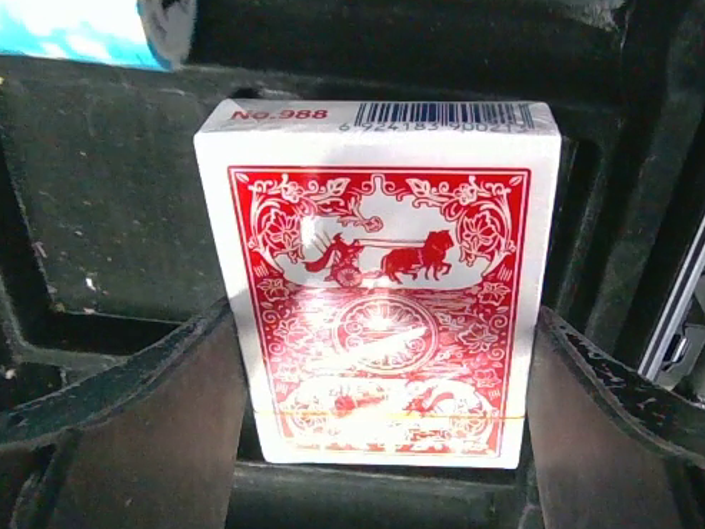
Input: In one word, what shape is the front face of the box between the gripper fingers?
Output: Rectangular
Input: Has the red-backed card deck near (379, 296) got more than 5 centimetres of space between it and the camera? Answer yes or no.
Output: yes
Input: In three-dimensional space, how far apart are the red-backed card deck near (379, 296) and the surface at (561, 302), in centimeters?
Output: 7.6 centimetres
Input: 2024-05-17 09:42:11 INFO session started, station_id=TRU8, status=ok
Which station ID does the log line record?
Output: The station ID is TRU8
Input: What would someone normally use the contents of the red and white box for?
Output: Playing card games
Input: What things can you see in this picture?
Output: A red and white box of playing cards, two dark gripper fingers, part of a light blue object and a dark molded surface.
